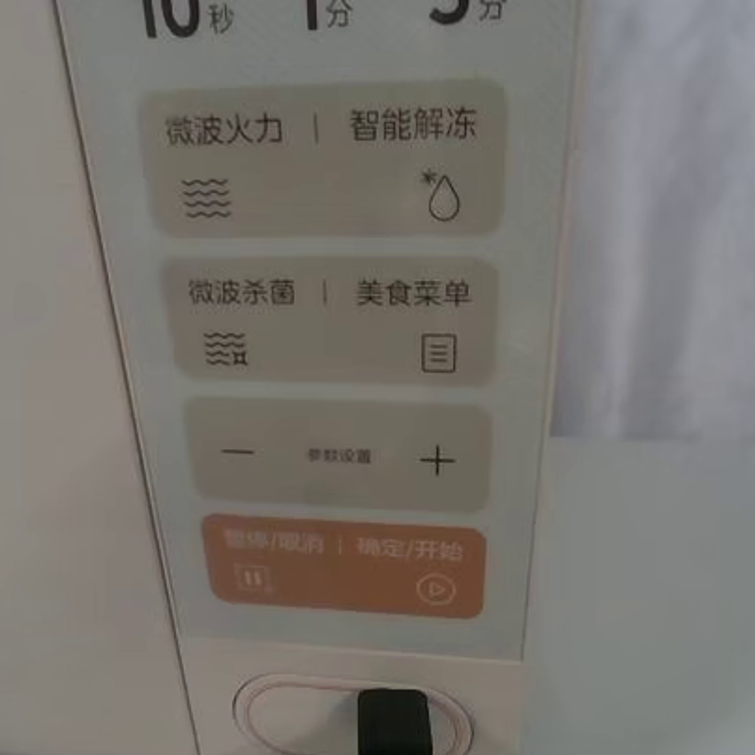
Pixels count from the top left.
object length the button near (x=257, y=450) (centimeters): 5.8
